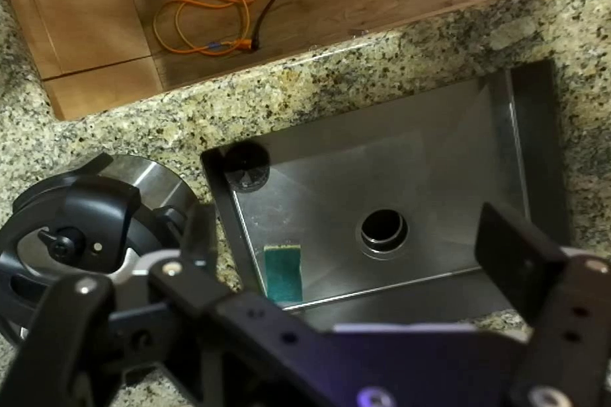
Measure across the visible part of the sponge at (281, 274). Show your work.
Real span ≈ 6.9 cm
Edges: (264, 275), (300, 274)
Apparent span = sqrt((300 - 264)^2 + (275 - 274)^2) = 36 px
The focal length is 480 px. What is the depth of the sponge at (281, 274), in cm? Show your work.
Depth = focal length * real span / apparent span = 480 * 6.9 / 36 = 92.0 cm
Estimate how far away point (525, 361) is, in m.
0.08
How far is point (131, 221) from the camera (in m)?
0.51
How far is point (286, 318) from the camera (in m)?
0.09
